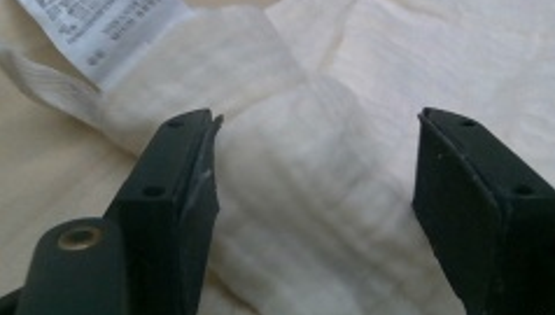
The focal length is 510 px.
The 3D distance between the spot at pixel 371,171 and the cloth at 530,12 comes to 4.8 inches.
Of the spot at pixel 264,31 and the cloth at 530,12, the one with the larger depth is the cloth at 530,12.
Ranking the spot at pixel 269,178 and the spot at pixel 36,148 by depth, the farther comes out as the spot at pixel 36,148.
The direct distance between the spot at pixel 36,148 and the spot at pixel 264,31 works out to 2.6 inches.
